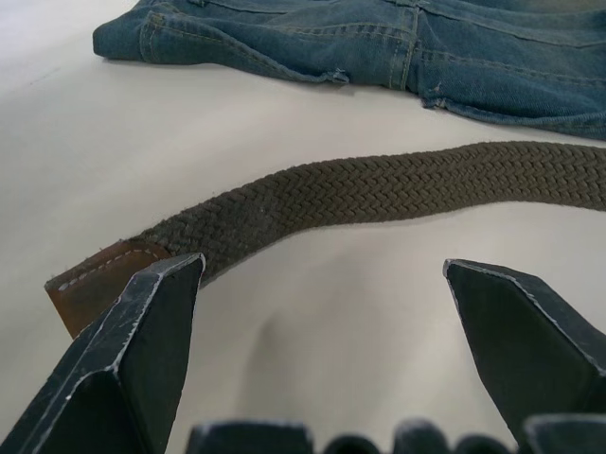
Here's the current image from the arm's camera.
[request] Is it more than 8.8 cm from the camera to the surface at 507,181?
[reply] yes
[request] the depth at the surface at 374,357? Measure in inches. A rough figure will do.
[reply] 5 in, roughly.
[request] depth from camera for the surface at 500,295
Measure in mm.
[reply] Looks like 78 mm.
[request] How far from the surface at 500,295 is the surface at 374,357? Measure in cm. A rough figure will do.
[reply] The distance is about 6 cm.
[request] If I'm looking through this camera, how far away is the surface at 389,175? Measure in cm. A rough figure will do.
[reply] Looks like 17 cm.
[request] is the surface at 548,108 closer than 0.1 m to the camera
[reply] no
